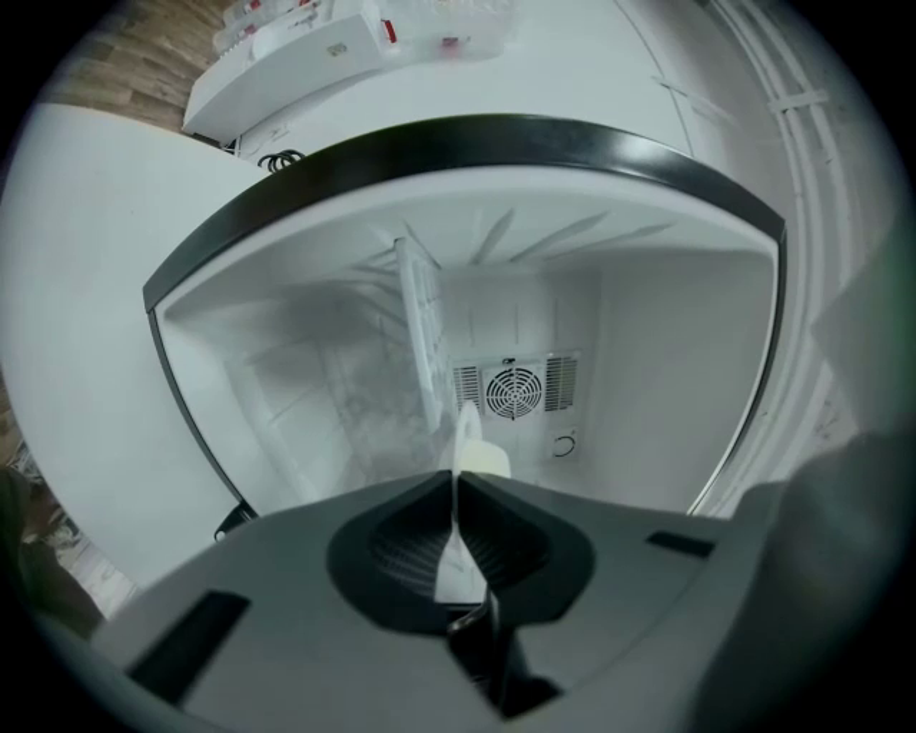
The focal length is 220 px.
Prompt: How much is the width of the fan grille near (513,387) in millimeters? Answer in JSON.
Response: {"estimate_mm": 83}

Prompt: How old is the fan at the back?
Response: The photo doesn't show how old the fan is, so I can't tell.

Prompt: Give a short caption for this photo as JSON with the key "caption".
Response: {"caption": "Wrist view of a gripper reaching into a white compartment with a dark rim"}

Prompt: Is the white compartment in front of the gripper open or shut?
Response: It is open, with its inside in view.

